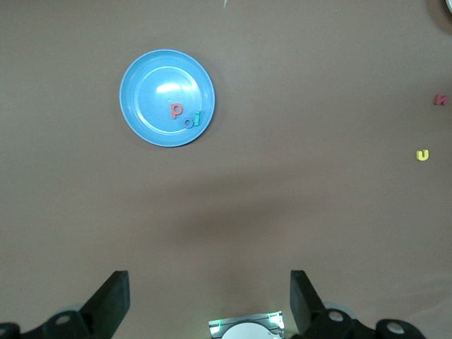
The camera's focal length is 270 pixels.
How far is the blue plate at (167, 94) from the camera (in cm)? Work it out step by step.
Physical span ~ 19.9 cm
Opposite edges: (167, 49), (167, 146)
Span in the image = 146 - 49 = 97 px
Depth = focal length * physical span / span in the image = 270 * 19.9 / 97 = 55.4 cm
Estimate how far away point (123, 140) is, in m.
0.610
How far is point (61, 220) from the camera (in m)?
0.644
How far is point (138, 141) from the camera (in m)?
0.612
